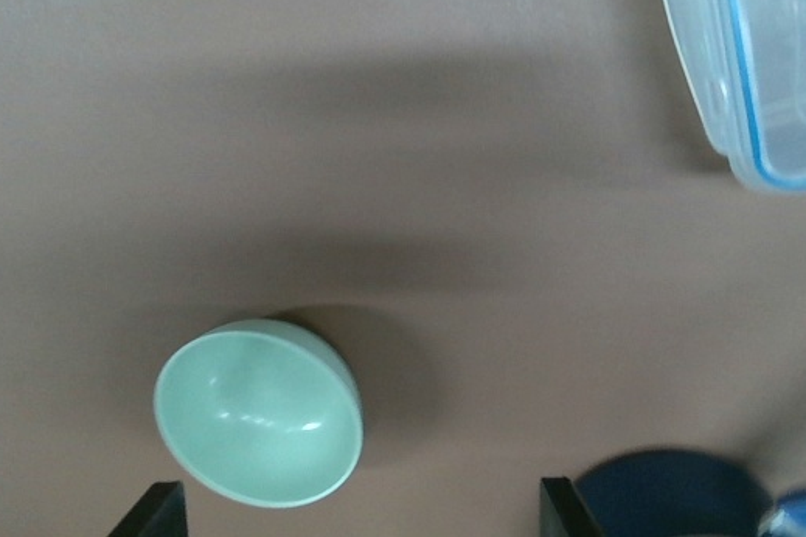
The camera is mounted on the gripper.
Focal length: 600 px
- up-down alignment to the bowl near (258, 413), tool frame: down by 7.7 cm
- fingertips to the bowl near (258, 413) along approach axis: 26.5 cm
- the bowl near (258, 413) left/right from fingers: left by 9.2 cm
